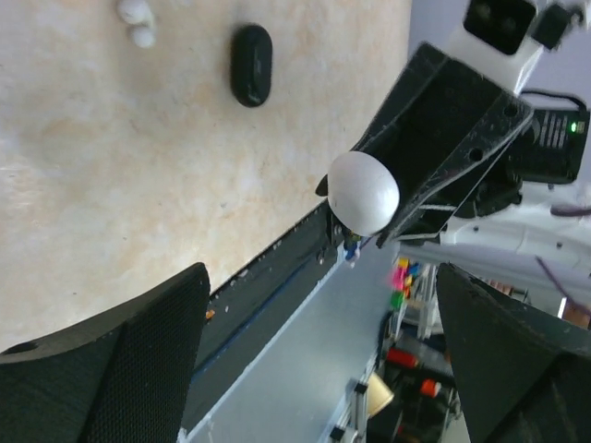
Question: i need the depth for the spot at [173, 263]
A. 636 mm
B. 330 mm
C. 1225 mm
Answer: B. 330 mm

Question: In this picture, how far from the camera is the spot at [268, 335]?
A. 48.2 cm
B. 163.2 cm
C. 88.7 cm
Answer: A. 48.2 cm

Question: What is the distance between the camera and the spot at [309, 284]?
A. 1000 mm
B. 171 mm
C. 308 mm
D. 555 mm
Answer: D. 555 mm

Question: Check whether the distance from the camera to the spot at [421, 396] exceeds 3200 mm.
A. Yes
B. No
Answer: A. Yes

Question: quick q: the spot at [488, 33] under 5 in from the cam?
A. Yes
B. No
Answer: B. No

